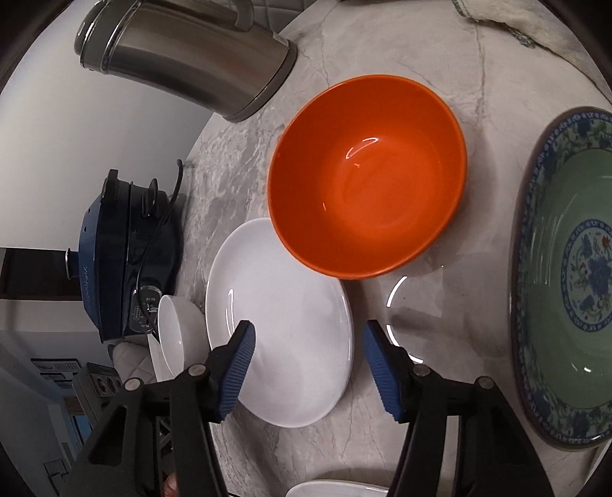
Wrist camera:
What's farther from the viewpoint: point x=346, y=228 or point x=185, y=263? Answer: point x=185, y=263
Tell which is farther away: the orange bowl seen at x=367, y=176 or point x=136, y=107. Answer: point x=136, y=107
What's the camera's distance to point x=248, y=69? Write numbers in words. Answer: twenty-one centimetres
What's the depth to point x=396, y=428? Write numbers in words. Answer: fourteen centimetres
Next: point x=388, y=167 or point x=498, y=306, which is closer to the camera? Answer: point x=498, y=306
What's the distance between point x=185, y=263 and the orange bowl seen at x=367, y=176? Write numbers in words. Answer: thirty-five centimetres
What's the spatial distance between point x=498, y=306 and point x=248, y=69? Write numbers in words. Answer: thirty-four centimetres
